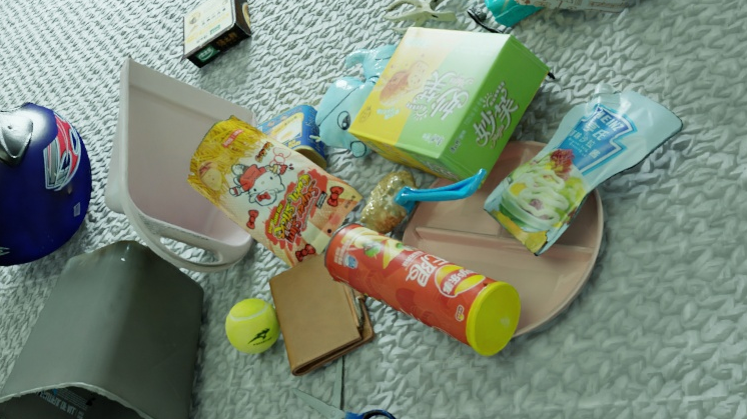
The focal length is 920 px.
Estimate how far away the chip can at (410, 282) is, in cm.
93.9
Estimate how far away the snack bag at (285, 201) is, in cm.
115.7
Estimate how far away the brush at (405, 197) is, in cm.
98.2
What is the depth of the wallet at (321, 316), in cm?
106.4
